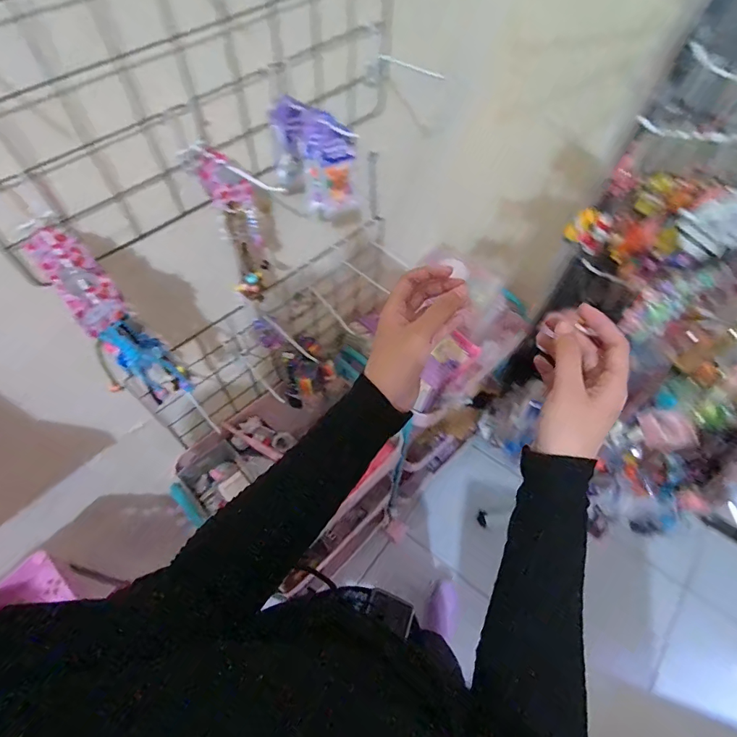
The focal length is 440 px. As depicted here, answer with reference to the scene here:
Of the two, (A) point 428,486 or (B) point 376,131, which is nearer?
(B) point 376,131

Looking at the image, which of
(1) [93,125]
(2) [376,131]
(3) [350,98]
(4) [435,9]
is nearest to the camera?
(1) [93,125]

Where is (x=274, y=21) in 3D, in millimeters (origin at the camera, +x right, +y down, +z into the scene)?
(-100, -367, 462)

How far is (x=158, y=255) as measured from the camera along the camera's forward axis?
1.805 feet

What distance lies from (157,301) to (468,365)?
0.657 meters

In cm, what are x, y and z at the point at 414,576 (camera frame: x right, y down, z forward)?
(13.8, 62.3, 131.0)

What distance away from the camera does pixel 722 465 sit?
0.501m

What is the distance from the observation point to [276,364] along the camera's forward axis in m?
0.870

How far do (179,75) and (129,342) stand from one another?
270 millimetres

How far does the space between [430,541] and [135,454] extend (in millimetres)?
937

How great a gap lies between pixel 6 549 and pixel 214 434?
13.81 inches

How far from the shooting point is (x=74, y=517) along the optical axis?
29.03 inches

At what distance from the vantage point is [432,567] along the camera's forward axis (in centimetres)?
132.5

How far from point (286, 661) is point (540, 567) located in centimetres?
22.7

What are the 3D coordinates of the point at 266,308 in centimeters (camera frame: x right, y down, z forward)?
(-17.6, -10.3, 75.1)

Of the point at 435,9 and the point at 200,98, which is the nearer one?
the point at 200,98

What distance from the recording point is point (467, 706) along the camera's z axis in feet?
1.139

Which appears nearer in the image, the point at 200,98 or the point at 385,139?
the point at 200,98

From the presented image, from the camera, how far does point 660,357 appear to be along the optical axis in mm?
533

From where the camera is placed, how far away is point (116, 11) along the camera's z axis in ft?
1.213

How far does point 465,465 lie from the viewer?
4.510 feet

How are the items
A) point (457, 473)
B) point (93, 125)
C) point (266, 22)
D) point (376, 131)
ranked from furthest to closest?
point (457, 473)
point (376, 131)
point (266, 22)
point (93, 125)

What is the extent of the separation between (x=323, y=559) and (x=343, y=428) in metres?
0.721
